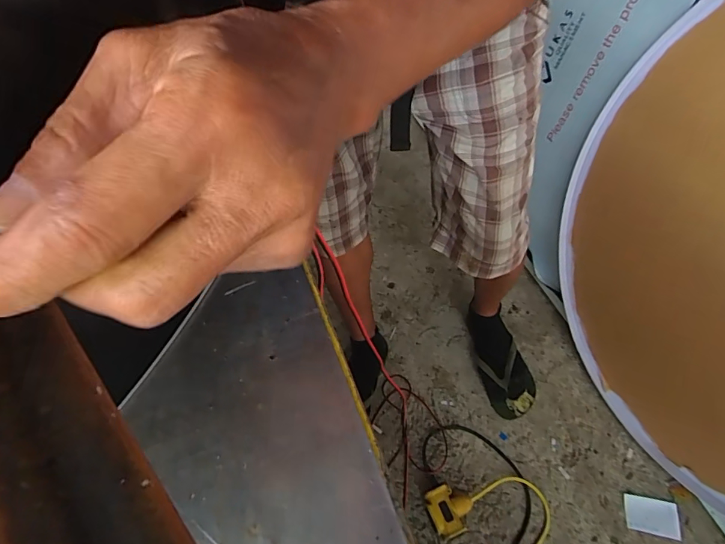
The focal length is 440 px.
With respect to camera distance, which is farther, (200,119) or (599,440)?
(599,440)

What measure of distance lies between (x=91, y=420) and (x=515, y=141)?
50.6cm

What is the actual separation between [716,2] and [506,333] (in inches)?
26.93

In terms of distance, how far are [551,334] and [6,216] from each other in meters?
1.076

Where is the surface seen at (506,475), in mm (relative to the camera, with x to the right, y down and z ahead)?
(286, 402, 863)

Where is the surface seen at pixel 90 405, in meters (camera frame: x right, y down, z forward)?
(-0.074, 0.036, 0.119)

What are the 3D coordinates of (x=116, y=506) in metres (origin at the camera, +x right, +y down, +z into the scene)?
(-0.057, 0.055, 0.103)

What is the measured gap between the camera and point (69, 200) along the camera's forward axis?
100mm

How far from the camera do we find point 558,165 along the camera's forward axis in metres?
0.973

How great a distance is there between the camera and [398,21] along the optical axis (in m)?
0.196

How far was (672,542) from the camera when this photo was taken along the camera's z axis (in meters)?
0.789

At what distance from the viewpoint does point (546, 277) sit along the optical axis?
1049 millimetres

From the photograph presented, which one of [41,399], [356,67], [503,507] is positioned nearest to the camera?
[41,399]

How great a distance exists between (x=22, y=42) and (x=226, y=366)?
14.7 centimetres

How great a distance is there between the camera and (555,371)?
99.0 cm

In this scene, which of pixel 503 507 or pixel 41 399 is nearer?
pixel 41 399

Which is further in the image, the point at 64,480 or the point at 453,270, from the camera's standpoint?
the point at 453,270

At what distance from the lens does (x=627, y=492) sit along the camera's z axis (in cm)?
84.7

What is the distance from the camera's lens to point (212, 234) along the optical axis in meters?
0.119

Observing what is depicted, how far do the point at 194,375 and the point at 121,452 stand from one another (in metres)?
0.104

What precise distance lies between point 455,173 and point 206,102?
490mm

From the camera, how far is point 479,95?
0.468 m

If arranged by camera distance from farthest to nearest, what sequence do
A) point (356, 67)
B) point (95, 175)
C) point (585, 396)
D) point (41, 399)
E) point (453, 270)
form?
1. point (453, 270)
2. point (585, 396)
3. point (356, 67)
4. point (41, 399)
5. point (95, 175)
